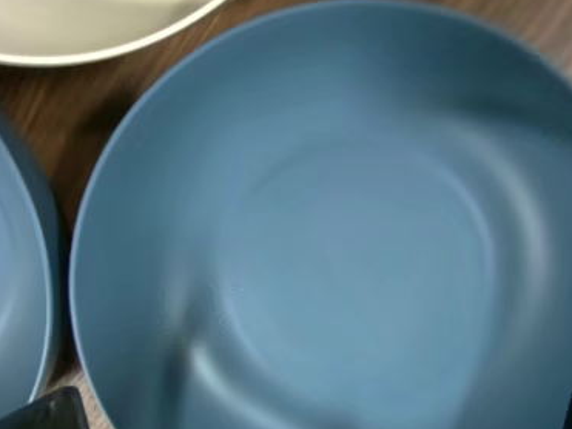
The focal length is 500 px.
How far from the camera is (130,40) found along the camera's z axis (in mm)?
176

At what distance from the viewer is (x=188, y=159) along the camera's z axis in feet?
0.679

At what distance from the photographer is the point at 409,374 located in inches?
8.52

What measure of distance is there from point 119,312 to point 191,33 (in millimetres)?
114

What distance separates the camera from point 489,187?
20.0 centimetres

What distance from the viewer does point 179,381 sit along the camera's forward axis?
0.215 meters

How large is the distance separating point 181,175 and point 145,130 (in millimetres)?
36

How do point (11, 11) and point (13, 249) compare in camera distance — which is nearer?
point (11, 11)

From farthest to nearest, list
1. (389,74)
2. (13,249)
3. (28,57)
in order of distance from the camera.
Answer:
(13,249) → (389,74) → (28,57)

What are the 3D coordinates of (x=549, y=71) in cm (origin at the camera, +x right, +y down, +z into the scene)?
(8.5, -4.6, 15.4)

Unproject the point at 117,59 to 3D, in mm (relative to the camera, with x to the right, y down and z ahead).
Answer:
(-68, -63, 215)

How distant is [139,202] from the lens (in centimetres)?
19.3

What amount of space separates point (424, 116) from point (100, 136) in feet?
0.442

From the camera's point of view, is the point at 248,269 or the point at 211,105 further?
the point at 248,269

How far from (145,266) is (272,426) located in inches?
3.52

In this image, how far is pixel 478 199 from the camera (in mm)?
202

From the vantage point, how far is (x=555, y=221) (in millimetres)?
190

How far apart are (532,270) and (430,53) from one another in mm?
100

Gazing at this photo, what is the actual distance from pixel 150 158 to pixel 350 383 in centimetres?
12.8

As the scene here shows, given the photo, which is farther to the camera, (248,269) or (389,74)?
(248,269)

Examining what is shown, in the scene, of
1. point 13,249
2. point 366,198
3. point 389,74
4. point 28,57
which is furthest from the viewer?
point 13,249

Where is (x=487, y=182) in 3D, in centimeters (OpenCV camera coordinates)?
(8.4, -1.3, 20.0)

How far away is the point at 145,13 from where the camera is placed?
206 millimetres
